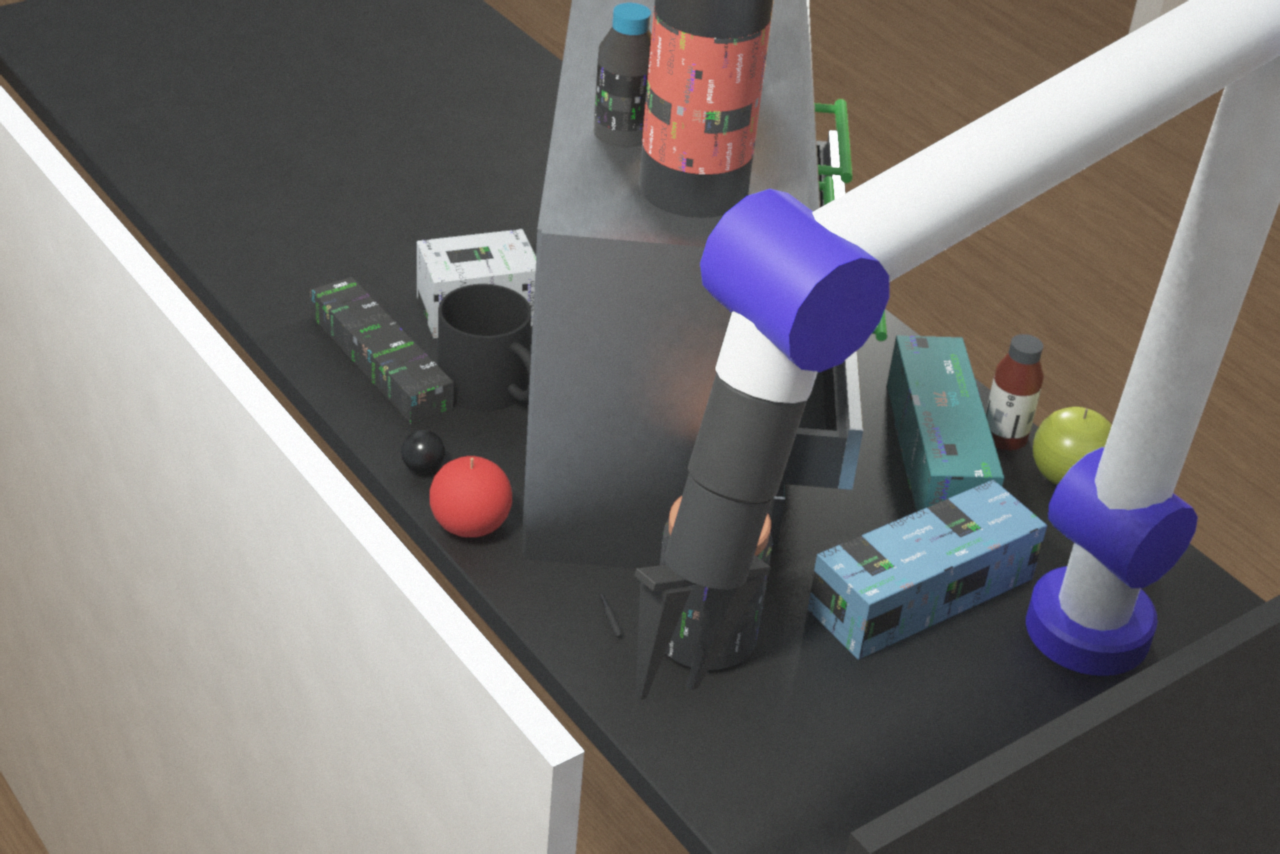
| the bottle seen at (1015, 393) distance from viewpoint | 1.8 m |
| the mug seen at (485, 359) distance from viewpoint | 1.8 m |
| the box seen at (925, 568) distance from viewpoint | 1.6 m |
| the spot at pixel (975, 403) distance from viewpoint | 1.8 m |
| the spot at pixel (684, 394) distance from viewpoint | 1.6 m |
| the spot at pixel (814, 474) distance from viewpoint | 1.7 m |
